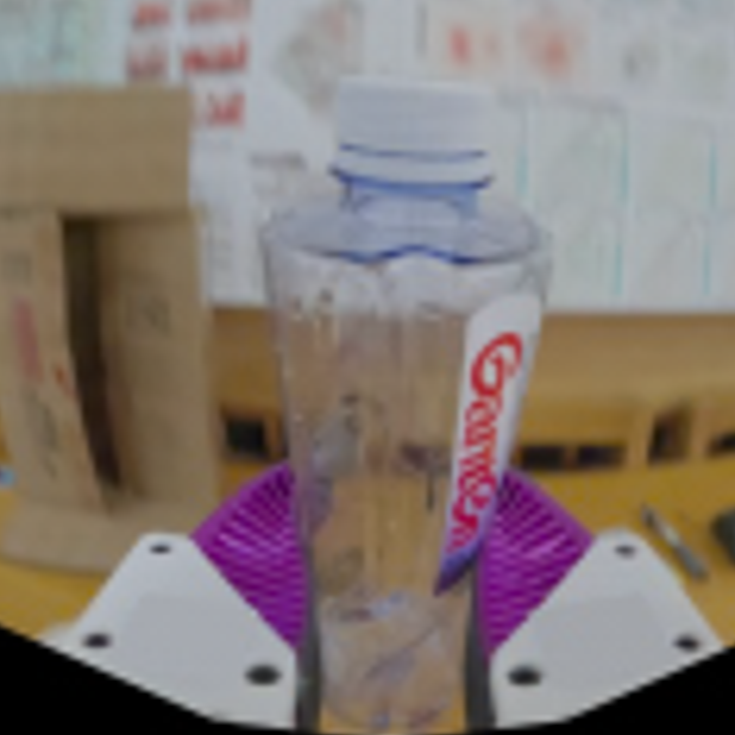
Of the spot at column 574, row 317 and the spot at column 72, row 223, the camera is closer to the spot at column 72, row 223.
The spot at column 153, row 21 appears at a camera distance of 51.3 centimetres.
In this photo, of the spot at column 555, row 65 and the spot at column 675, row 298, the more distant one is the spot at column 675, row 298.
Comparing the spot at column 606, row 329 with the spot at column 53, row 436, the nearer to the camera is the spot at column 53, row 436.
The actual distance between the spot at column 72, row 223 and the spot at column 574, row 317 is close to 54.5 centimetres.
